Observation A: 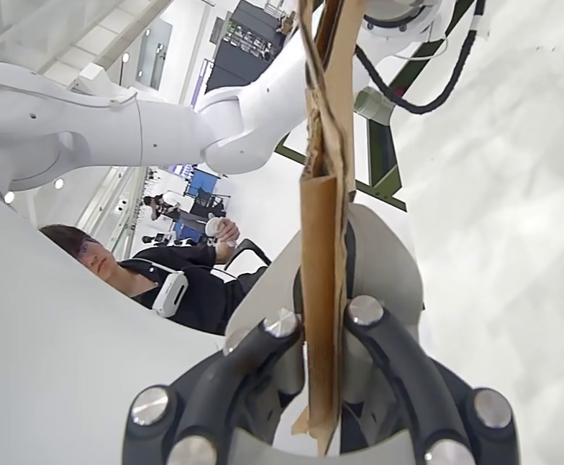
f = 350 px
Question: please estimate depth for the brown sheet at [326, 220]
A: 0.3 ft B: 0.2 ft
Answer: A

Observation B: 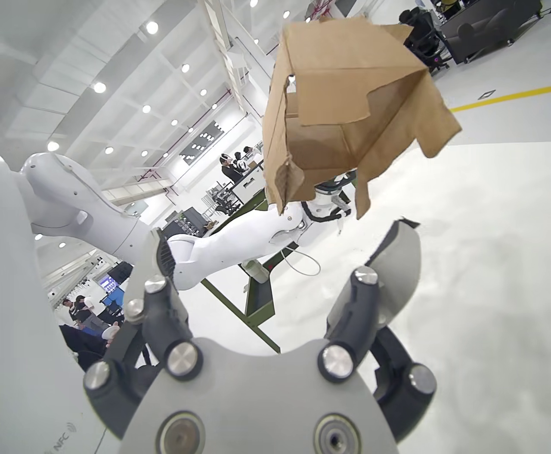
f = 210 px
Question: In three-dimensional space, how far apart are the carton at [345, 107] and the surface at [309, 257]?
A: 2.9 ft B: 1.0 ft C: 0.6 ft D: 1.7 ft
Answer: D

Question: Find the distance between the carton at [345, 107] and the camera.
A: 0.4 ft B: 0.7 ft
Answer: A

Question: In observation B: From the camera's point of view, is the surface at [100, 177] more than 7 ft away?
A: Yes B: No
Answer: A

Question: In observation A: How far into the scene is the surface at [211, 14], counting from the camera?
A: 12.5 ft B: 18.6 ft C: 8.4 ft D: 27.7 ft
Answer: B

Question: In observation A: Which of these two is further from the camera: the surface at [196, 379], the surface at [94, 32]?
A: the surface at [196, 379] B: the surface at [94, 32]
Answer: B

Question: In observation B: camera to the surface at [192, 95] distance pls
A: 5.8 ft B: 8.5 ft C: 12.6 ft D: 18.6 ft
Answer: D

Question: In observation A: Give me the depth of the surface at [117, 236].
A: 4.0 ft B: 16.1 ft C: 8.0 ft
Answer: B

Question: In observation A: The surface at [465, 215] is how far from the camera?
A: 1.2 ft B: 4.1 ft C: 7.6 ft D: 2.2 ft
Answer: A

